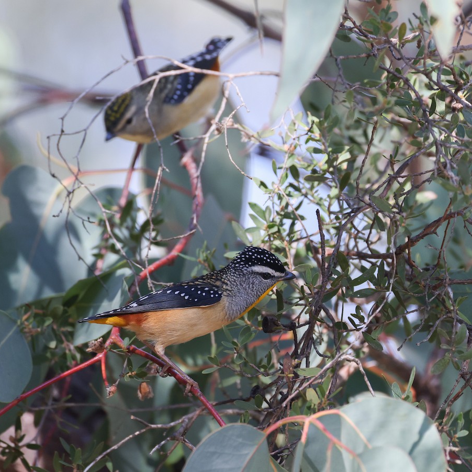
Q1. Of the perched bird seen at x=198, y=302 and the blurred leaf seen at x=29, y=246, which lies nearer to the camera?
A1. The perched bird

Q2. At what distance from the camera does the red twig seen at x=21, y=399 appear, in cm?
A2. 32.2 cm

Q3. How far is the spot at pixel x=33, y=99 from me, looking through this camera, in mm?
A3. 597 mm

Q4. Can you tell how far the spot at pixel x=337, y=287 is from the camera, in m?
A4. 0.319 m

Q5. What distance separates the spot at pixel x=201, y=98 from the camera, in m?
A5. 0.487 m

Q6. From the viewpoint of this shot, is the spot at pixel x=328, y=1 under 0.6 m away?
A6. Yes

